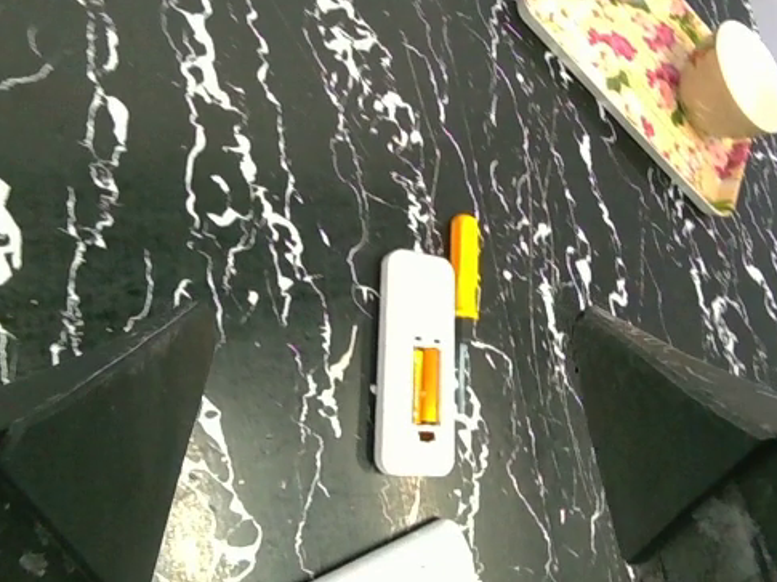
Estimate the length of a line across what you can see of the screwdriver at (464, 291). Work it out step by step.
True size ≈ 12.7 cm
Edges: (464, 214), (464, 408)
Apparent size = 408 - 214 = 194 px
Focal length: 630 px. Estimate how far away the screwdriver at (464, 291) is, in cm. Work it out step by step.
Distance = focal length × true size / apparent size = 630 × 12.7 / 194 = 41.2 cm
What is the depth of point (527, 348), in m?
0.440
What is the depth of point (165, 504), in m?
0.123
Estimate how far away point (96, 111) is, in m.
0.332
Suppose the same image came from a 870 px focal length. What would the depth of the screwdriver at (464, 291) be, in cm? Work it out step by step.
Distance = focal length × true size / apparent size = 870 × 12.7 / 194 = 57.0 cm
